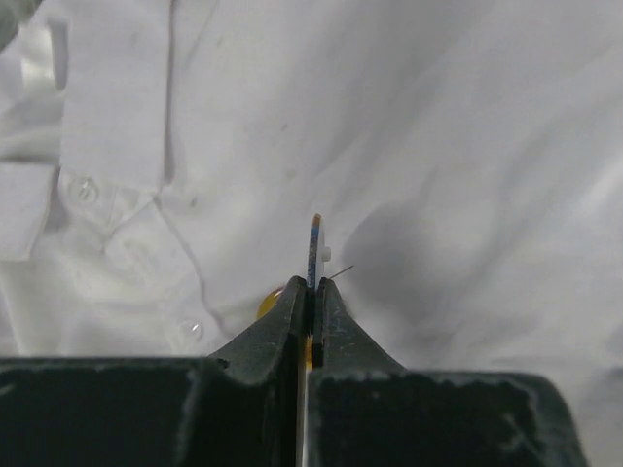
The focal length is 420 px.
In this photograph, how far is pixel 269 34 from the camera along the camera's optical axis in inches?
8.00

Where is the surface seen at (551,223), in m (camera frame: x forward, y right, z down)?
(0.157, 0.093, -0.004)

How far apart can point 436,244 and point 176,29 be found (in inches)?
6.54

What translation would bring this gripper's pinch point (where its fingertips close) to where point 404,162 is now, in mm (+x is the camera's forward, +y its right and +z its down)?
(21, 36, -47)

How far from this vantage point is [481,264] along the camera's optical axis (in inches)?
6.56

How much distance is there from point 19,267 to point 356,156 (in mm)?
179

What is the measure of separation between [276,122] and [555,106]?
0.392 ft

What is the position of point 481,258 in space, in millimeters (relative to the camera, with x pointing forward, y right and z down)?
(166, 69, 10)

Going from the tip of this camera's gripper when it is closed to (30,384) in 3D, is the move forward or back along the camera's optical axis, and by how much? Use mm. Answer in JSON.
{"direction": "back", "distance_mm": 115}

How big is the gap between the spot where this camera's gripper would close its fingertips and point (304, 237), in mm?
51

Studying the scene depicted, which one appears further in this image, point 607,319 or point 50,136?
point 50,136

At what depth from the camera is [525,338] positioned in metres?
0.163

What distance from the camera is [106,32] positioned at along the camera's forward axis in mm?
218

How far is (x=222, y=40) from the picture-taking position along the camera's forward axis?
209mm

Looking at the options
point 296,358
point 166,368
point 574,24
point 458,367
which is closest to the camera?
point 166,368

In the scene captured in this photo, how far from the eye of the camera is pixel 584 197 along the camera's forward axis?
15.2 centimetres

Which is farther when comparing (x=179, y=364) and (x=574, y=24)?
(x=574, y=24)

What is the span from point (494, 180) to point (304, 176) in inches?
3.34

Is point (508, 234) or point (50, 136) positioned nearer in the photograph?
point (508, 234)

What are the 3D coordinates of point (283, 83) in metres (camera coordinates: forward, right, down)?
(0.202, -0.013, -0.072)

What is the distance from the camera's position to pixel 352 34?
0.186m

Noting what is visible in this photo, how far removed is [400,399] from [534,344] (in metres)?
0.157

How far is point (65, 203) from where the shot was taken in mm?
213

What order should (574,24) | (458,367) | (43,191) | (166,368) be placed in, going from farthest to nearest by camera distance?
(43,191), (458,367), (574,24), (166,368)

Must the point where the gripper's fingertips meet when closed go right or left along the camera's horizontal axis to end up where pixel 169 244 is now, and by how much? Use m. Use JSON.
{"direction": "left", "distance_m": 0.074}

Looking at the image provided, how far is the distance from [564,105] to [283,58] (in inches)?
4.87

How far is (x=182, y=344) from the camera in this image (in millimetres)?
208
